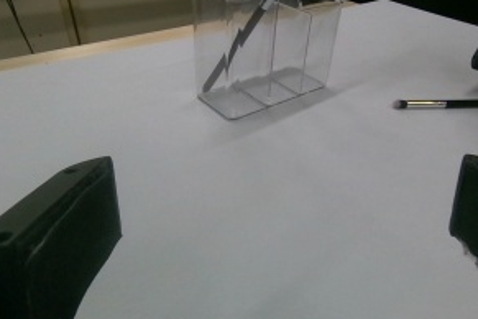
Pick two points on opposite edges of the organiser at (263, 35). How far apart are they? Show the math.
Actual size ≈ 12.9 cm
Edge pixels: (196, 53), (333, 38)
Size in the image = √((333 − 196)² + (53 − 38)²) = 138 px
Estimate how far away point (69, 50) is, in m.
0.47
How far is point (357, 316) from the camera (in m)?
0.17
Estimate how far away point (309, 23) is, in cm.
30.6
